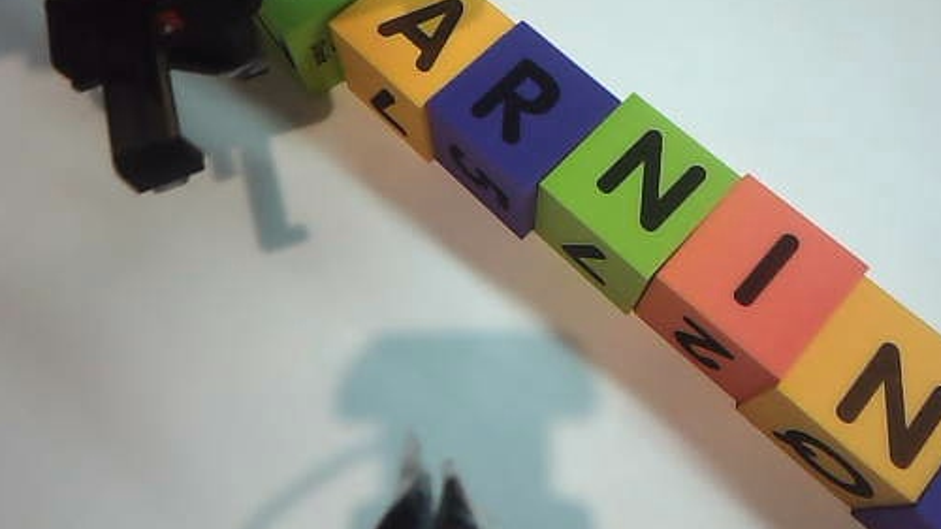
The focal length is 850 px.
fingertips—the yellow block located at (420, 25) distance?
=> 241 millimeters
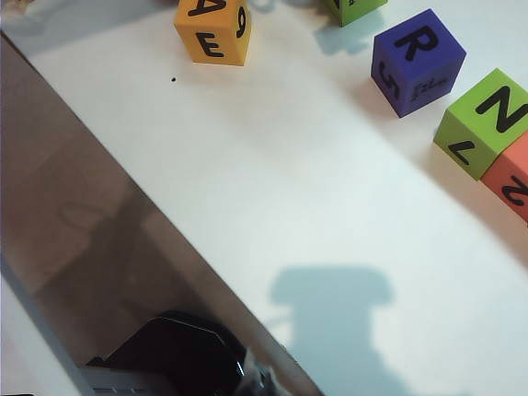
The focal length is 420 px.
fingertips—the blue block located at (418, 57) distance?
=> 294 millimeters
